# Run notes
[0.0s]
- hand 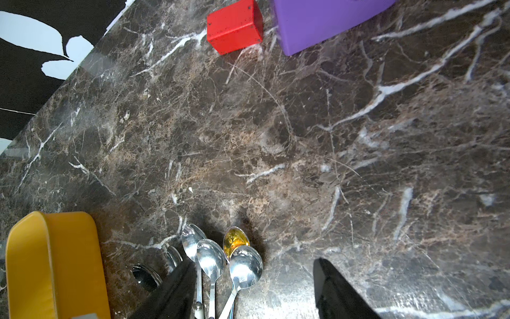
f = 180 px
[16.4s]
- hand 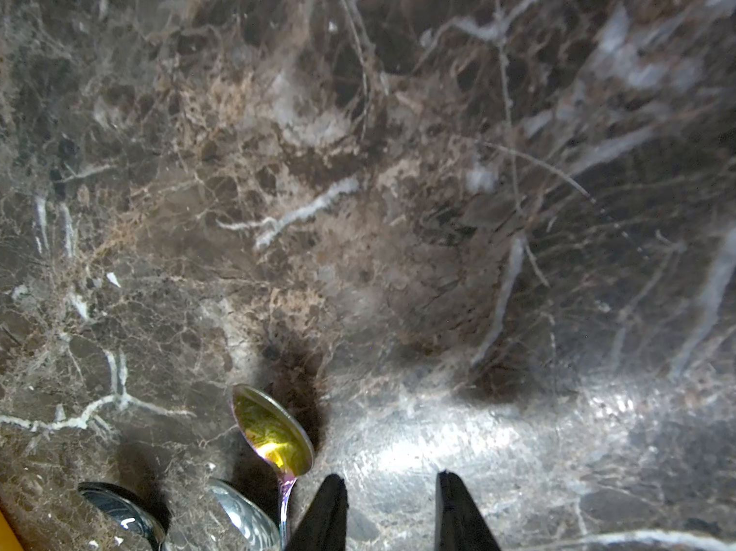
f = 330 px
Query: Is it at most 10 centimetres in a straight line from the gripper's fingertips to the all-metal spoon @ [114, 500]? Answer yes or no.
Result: No
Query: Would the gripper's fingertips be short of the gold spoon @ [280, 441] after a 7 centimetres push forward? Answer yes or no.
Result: No
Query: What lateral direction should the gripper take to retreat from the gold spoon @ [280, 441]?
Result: Right
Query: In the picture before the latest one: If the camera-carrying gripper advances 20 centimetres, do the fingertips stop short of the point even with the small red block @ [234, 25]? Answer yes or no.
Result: No
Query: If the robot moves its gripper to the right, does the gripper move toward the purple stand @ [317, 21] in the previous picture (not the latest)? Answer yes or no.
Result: Yes
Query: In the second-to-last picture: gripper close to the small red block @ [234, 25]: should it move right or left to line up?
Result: Left
